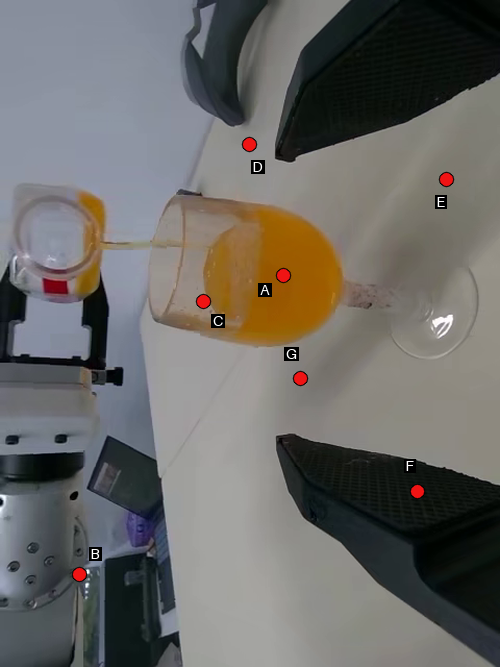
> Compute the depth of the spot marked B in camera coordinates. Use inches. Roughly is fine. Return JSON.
{"estimate_in": 9}
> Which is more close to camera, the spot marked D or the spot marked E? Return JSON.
{"estimate": "spot marked E"}
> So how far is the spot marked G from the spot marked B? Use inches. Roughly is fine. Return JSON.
{"estimate_in": 9}
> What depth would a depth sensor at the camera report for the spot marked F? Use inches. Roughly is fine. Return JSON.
{"estimate_in": 3}
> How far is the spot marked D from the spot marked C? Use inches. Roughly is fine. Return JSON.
{"estimate_in": 16}
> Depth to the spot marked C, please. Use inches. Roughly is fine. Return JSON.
{"estimate_in": 7}
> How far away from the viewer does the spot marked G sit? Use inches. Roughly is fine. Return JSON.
{"estimate_in": 14}
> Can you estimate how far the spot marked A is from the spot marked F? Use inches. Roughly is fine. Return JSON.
{"estimate_in": 5}
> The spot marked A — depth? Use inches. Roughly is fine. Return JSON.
{"estimate_in": 7}
